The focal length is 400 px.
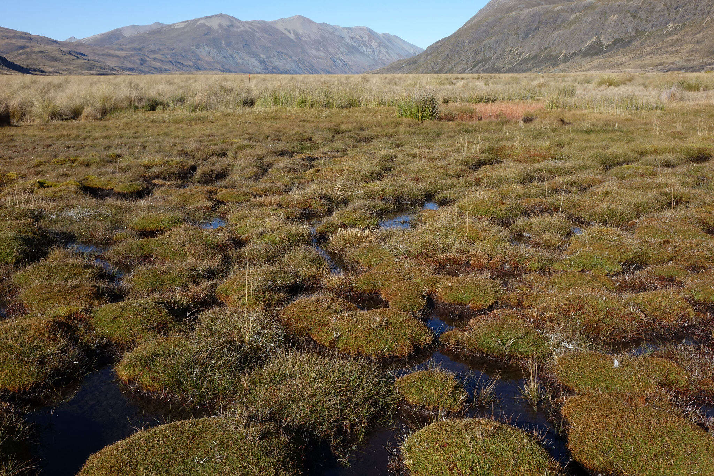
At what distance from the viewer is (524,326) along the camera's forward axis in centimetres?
522

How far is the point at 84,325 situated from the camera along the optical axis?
5152 millimetres

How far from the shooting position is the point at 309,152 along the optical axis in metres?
16.6

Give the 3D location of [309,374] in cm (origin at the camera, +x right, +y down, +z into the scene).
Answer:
(-51, 145, 427)

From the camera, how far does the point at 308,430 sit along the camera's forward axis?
3.81m

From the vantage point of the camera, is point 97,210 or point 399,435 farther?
point 97,210

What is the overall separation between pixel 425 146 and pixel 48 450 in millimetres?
15735

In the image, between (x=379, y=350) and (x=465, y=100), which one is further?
(x=465, y=100)

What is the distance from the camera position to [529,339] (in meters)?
5.02

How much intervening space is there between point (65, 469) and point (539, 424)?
429 cm

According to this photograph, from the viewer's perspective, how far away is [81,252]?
25.7ft

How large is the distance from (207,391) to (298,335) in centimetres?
141

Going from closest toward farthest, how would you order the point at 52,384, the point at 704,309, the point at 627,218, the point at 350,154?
the point at 52,384, the point at 704,309, the point at 627,218, the point at 350,154

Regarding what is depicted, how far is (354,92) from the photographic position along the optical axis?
3005cm

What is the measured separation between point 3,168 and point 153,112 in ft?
44.7

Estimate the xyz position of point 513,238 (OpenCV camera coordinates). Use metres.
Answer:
(3.41, 0.00, 8.77)

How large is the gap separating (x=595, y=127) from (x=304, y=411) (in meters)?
21.0

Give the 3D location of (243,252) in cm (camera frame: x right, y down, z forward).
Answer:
(-225, 30, 797)

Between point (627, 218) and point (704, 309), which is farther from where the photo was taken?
point (627, 218)

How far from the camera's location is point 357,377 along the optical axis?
436cm

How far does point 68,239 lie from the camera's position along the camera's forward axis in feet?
27.6

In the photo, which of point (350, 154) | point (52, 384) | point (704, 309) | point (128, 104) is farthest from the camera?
point (128, 104)

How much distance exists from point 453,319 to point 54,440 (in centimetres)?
478
